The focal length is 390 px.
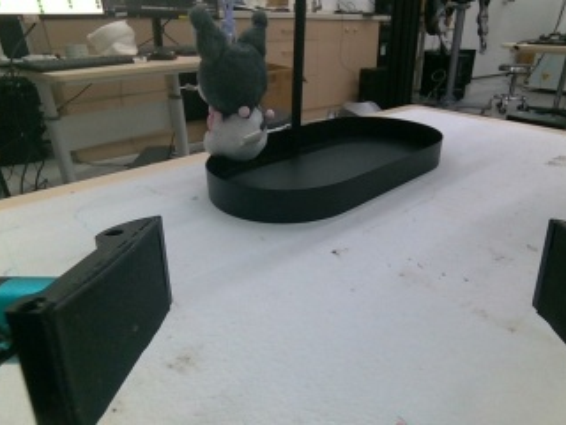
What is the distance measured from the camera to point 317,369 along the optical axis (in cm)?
18.4

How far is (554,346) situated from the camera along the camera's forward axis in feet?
0.614

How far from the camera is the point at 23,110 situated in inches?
93.61

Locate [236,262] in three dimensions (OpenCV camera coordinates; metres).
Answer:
(-0.032, 0.035, 0.269)

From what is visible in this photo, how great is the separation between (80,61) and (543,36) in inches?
84.89

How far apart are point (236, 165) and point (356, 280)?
21.7 centimetres

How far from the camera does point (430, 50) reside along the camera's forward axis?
350.4 cm

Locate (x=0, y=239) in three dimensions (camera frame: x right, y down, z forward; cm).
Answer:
(-21.4, 2.1, 30.9)

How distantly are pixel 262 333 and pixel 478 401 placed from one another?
4.27 inches

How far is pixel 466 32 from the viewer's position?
12.173 feet

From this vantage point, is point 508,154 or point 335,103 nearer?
point 508,154

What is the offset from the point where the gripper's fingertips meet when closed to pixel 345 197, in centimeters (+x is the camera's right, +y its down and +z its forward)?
(3.5, -2.0, 21.1)

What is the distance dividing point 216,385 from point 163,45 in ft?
6.942

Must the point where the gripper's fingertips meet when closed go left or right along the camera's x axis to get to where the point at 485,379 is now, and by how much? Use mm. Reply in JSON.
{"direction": "right", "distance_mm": 76}

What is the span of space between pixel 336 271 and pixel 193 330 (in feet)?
0.318

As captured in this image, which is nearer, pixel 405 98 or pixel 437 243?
pixel 437 243

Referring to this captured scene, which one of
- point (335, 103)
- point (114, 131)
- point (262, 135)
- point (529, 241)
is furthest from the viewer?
point (335, 103)

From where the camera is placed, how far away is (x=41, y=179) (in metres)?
2.228

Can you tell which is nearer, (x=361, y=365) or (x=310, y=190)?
(x=361, y=365)

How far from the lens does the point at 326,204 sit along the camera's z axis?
0.315 meters

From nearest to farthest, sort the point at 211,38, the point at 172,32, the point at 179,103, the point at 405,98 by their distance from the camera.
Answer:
the point at 211,38
the point at 405,98
the point at 179,103
the point at 172,32

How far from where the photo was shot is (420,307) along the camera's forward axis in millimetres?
219

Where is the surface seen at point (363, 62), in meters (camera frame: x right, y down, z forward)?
(0.718, -1.328, 3.356)

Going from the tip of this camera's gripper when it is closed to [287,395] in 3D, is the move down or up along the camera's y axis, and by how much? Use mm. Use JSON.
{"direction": "down", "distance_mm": 75}

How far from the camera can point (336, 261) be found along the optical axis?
0.869 ft

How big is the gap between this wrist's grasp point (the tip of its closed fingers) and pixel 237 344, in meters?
0.115

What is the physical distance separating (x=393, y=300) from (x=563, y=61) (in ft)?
14.031
